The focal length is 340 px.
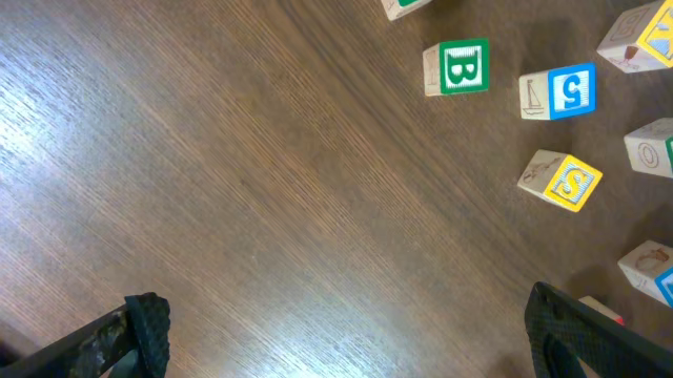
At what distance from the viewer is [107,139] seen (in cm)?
22.9

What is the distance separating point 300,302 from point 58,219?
0.18m

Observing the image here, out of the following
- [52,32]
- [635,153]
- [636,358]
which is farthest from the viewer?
[635,153]

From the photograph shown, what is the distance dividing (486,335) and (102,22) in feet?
1.18

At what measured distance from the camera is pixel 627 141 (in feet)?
0.81

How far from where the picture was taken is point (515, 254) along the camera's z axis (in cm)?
26.6

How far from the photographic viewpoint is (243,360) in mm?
273

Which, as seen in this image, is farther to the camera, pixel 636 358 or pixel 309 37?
pixel 309 37

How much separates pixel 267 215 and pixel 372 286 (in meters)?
0.10

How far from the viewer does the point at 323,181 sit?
0.24m

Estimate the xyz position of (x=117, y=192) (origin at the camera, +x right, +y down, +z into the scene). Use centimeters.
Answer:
(-15.4, 0.2, 23.7)

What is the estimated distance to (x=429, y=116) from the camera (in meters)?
0.24

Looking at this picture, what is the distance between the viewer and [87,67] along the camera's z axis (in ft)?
0.71

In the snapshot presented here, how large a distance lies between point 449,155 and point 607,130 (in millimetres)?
119

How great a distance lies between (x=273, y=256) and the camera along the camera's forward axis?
255 mm

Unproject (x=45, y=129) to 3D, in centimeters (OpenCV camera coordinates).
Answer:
(-19.4, -4.0, 22.5)

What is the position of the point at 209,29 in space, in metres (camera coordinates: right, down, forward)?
(-0.081, -0.102, 0.217)

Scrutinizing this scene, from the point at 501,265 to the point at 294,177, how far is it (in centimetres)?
17.5

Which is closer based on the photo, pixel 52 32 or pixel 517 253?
pixel 52 32

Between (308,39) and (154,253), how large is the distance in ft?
0.61

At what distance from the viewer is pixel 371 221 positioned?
25.3 cm

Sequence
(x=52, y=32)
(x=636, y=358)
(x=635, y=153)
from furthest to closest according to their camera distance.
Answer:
(x=635, y=153) > (x=52, y=32) > (x=636, y=358)

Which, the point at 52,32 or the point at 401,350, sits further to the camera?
the point at 401,350
